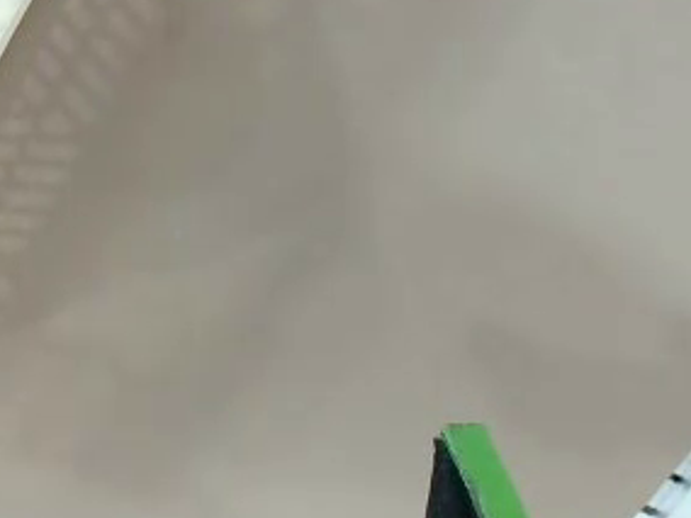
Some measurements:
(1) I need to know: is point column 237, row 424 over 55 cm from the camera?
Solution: No.
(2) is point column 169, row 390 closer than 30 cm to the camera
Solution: No.
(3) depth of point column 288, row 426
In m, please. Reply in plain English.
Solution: In camera coordinates, point column 288, row 426 has a depth of 0.375 m.
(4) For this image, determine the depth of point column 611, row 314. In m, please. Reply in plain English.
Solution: The depth of point column 611, row 314 is 0.367 m.
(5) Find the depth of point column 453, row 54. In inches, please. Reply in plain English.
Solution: Relative to the camera, point column 453, row 54 sits at a depth of 12.6 in.
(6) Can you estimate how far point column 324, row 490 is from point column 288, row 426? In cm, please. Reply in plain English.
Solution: In the real scene, point column 288, row 426 and point column 324, row 490 are separated by 3.8 cm, point to point.
